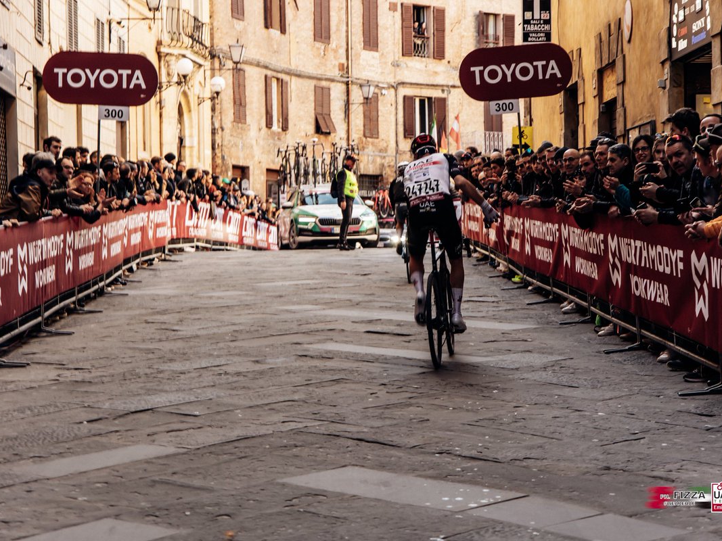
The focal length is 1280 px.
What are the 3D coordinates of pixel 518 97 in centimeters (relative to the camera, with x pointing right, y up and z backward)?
(184, 202, -1490)

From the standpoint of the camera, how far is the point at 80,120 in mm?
26486

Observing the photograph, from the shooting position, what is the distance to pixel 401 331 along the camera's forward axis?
1120cm

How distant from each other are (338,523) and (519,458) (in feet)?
4.69

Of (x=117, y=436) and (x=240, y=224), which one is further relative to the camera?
(x=240, y=224)

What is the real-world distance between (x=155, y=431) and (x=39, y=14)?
17.6m

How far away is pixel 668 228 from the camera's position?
902 cm

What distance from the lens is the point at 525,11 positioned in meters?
25.6

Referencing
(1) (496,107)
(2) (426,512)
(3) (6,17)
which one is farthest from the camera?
(3) (6,17)

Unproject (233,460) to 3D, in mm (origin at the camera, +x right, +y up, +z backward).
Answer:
(-610, -909, -6092)

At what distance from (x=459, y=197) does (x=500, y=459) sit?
535 centimetres

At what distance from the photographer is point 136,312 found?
43.5 feet

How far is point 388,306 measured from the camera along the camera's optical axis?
13290 mm

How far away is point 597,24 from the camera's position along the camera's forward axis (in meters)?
23.3

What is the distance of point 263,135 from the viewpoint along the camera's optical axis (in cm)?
4562

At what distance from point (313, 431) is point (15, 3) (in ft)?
51.4

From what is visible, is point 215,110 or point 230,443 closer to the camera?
point 230,443

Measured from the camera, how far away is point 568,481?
5.68 m

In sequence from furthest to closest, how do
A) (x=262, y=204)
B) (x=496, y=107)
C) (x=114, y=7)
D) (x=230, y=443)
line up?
(x=262, y=204) → (x=114, y=7) → (x=496, y=107) → (x=230, y=443)

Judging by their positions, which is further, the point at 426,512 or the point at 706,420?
the point at 706,420

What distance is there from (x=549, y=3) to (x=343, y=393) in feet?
68.0

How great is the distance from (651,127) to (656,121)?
0.80 ft

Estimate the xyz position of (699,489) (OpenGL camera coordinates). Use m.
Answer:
(1.46, -0.95, -5.50)
